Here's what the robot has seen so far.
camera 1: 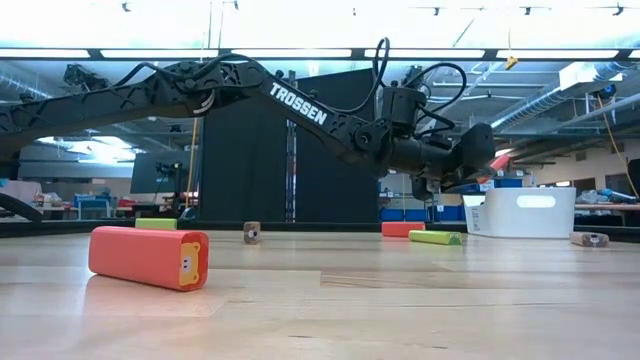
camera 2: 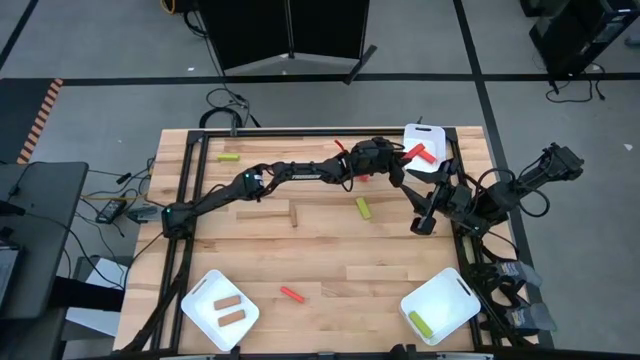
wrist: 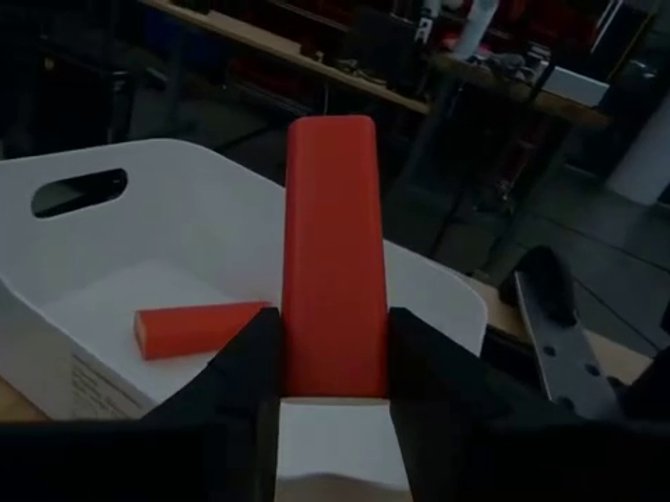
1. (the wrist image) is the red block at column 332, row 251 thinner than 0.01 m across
No.
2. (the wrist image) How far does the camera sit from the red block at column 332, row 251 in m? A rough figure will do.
0.11 m.
